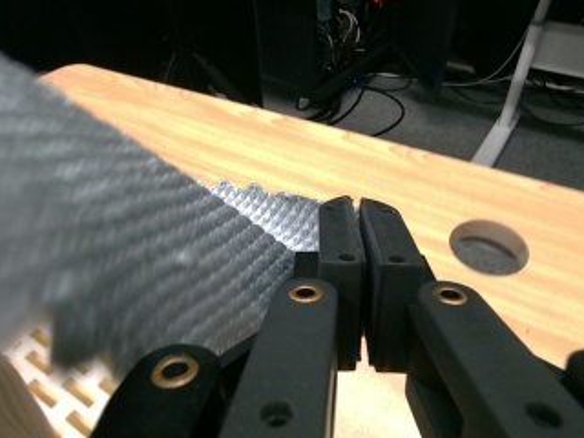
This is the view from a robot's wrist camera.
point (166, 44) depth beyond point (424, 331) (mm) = 1354
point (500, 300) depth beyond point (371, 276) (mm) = 144
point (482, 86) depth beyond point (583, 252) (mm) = 1407
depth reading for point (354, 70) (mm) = 1651
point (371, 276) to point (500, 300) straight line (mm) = 183
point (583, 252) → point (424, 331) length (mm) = 242
